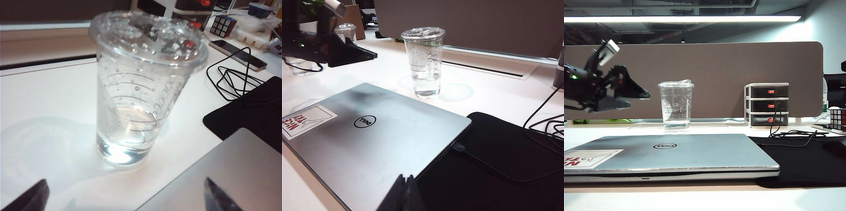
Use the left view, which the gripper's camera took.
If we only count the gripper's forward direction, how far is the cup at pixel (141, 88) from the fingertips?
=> The along-axis distance from the fingertips to the cup at pixel (141, 88) works out to 2.8 in.
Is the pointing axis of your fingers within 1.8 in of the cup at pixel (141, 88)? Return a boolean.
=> true
